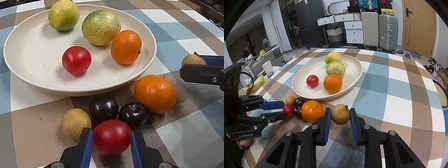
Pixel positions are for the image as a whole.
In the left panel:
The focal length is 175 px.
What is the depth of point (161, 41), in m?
0.30
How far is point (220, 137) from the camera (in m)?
0.18
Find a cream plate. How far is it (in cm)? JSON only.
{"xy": [26, 60], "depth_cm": 22.7}
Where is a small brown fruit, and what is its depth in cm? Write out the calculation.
Pixel: (76, 124)
Edges: (64, 134), (86, 112)
Size in the image = sqrt((86 - 64)^2 + (134 - 112)^2) = 31 px
Real size ≈ 2.9 cm
Distance = focal length * real size / size in the image = 175 * 2.9 / 31 = 16.4 cm
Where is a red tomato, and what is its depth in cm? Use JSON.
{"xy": [111, 141], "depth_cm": 13.6}
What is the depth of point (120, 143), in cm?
13.7
